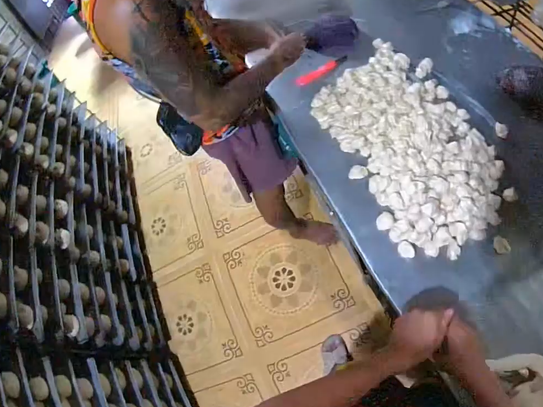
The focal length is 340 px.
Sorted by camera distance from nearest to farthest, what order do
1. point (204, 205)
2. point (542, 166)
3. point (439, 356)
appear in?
point (439, 356)
point (542, 166)
point (204, 205)

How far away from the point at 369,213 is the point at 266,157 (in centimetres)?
38.9

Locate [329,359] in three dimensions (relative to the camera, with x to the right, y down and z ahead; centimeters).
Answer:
(21.7, 66.3, 131.3)

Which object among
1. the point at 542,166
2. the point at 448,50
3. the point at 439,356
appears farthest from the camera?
the point at 448,50

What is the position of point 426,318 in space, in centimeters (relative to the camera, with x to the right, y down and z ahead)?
(24.0, 18.8, 47.8)

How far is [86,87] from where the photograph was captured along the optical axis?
2.78 meters

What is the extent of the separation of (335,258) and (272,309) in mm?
370

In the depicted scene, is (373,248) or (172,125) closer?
(373,248)

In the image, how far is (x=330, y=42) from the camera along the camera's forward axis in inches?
36.49

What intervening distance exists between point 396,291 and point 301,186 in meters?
1.01

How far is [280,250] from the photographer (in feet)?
5.20

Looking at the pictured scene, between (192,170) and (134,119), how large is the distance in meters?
0.82

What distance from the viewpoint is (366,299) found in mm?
1370

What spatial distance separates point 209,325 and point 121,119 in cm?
164.7

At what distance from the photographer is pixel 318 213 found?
1593mm

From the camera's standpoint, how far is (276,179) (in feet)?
3.53

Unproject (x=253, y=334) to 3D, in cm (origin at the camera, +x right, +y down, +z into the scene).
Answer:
(-9.9, 57.8, 143.4)

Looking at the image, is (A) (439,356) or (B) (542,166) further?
(B) (542,166)

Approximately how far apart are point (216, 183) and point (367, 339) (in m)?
1.10

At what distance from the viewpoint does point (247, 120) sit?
82.2 cm

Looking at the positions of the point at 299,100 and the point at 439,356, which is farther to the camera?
the point at 299,100

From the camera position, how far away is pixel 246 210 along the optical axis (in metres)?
1.73

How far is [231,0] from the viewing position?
3.754 feet
